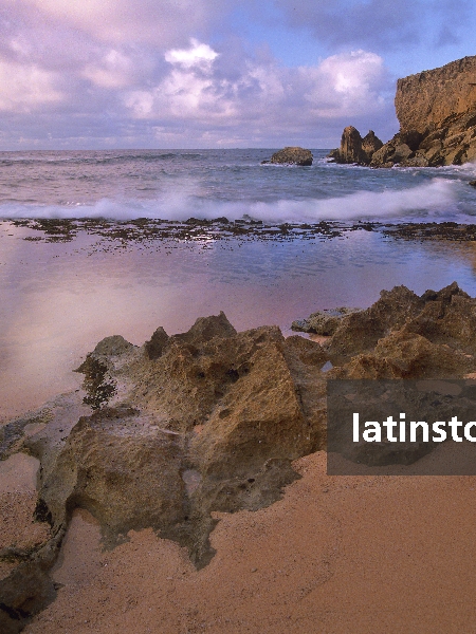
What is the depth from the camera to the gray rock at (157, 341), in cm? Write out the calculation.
Edge pixels: (166, 332), (146, 356)
Actual size parallel to the image plane ≈ 23.7 cm
Size in pixels = √((166 - 146)² + (356 - 332)²) = 31 px
Focal length ≈ 520 px
Depth = focal length · actual size / size in pixels = 520 · 23.7 / 31 = 397.5 cm
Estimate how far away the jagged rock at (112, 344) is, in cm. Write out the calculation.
Edge pixels: (95, 347), (134, 345)
Actual size parallel to the image plane ≈ 32.5 cm
Size in pixels = √((134 - 95)² + (347 - 345)²) = 39 px
Depth = focal length · actual size / size in pixels = 520 · 32.5 / 39 = 433.3 cm
